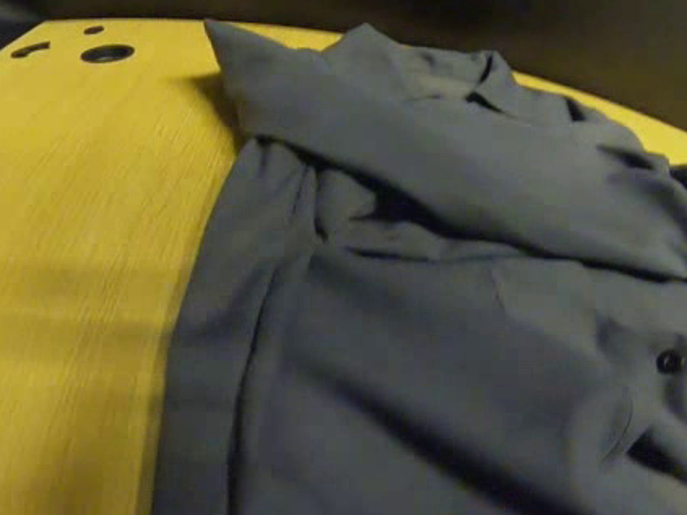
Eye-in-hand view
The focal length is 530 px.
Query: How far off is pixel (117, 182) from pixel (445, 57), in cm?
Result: approximately 39.8cm
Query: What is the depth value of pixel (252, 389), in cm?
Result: approximately 19.5cm
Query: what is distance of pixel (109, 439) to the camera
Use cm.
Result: approximately 17.0cm
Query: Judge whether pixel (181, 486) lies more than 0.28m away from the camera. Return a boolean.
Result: false
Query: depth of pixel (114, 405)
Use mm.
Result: approximately 182mm
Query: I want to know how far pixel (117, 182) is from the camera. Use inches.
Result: approximately 11.4in
